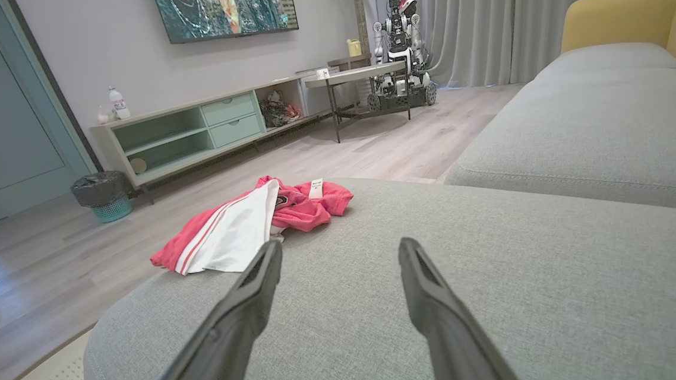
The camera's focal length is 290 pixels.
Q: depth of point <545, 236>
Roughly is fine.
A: 0.30 m
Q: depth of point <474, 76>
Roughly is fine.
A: 3.01 m
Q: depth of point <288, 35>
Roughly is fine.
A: 2.57 m
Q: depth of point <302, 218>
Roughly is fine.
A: 0.39 m
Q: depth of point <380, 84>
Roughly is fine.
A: 2.78 m
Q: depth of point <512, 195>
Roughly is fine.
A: 0.39 m
